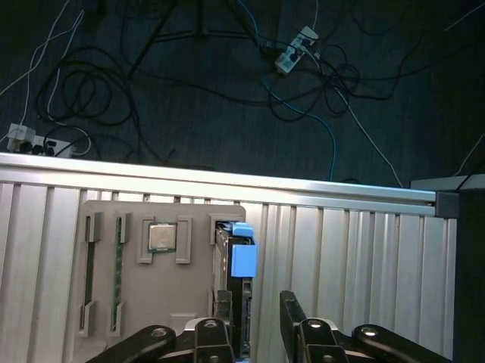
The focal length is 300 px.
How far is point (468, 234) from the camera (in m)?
1.420
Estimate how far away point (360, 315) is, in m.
0.423
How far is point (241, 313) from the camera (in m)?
0.245
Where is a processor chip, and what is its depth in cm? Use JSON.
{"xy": [162, 232], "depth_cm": 37.7}
